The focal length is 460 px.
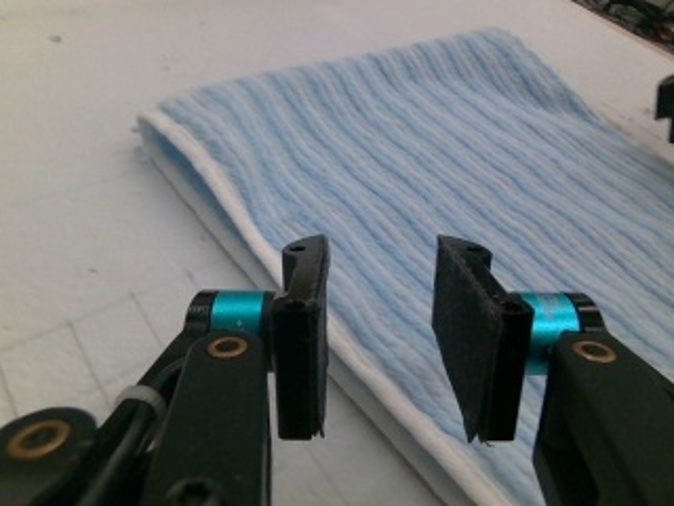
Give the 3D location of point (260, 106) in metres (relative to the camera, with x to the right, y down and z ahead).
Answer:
(-0.037, -0.070, 0.219)

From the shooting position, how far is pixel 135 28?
0.265 metres

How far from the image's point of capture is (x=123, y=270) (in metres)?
0.156

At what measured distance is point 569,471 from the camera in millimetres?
68

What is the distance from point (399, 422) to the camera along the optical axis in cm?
13.9

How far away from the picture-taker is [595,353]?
0.071 metres

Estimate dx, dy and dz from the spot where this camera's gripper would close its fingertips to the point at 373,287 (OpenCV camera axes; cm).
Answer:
(0.4, 0.6, 6.1)

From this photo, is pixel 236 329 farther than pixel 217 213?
No

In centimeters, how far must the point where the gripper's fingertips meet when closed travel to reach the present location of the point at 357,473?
5.8

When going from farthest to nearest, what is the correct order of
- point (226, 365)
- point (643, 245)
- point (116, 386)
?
1. point (643, 245)
2. point (116, 386)
3. point (226, 365)

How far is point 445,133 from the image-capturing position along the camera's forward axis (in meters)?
0.261

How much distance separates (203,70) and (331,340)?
0.179 m

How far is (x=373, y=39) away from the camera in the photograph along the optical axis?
12.90 inches

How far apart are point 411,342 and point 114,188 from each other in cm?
12.9

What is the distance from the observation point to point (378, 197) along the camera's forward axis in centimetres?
21.1

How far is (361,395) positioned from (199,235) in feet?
0.278

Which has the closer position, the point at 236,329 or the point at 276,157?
the point at 236,329

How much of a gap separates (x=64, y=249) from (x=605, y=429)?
16.4cm

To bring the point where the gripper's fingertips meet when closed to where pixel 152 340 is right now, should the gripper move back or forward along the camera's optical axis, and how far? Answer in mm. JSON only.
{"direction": "forward", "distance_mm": 29}

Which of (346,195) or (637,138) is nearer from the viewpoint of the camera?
(346,195)

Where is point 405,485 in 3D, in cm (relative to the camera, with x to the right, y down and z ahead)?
(2.0, 6.7, 13.1)

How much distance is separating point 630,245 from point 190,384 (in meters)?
0.242

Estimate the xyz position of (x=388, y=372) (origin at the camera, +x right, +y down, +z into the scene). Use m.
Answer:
(0.017, 0.039, 0.152)

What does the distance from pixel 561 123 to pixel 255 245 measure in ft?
0.787

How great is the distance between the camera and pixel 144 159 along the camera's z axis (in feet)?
0.638

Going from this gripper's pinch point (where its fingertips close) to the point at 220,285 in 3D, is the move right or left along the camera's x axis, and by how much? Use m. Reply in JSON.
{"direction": "left", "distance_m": 0.051}

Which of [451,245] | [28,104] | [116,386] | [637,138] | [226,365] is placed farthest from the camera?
[637,138]
